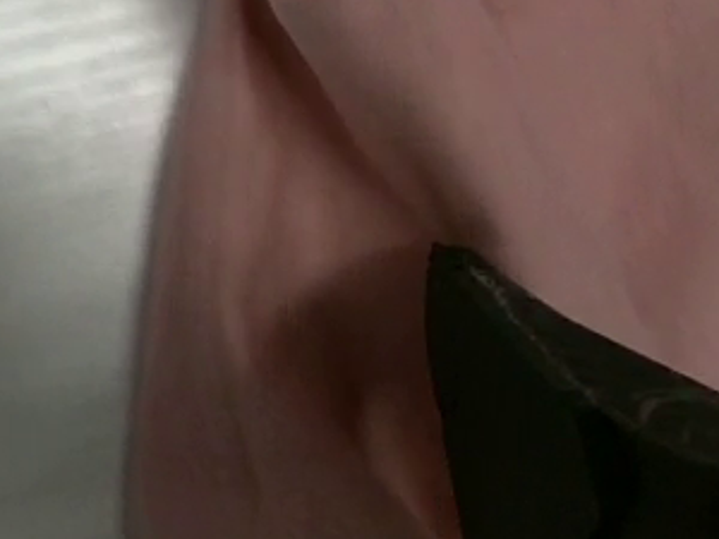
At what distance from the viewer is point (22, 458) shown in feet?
0.501

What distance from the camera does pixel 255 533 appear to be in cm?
15.9

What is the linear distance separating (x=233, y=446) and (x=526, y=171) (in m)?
0.064

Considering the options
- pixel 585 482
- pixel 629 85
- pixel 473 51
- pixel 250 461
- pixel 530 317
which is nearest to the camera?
pixel 585 482

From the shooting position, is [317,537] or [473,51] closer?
[473,51]

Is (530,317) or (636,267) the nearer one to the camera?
(530,317)

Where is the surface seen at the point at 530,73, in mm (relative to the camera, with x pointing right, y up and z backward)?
(32, 37, -178)

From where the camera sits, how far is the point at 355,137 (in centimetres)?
14.1

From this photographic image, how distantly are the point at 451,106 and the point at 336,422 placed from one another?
5.8 centimetres

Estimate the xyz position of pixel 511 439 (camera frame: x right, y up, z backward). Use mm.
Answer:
(16, -18, -108)

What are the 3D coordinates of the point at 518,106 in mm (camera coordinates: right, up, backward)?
(24, 25, -144)

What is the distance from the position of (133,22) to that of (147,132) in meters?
0.019

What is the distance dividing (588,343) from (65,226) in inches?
3.45

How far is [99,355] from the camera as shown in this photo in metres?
0.156

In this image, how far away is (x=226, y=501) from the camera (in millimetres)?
158

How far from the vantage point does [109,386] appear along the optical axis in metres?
0.157

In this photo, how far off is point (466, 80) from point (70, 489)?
0.302ft

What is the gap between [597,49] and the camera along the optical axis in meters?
0.182

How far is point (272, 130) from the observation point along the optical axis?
15.4 cm

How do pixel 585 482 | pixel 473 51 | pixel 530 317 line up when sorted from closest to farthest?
pixel 585 482 → pixel 530 317 → pixel 473 51

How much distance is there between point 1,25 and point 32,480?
0.246ft

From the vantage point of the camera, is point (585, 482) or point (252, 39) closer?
point (585, 482)

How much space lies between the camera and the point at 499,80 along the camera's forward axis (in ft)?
0.460
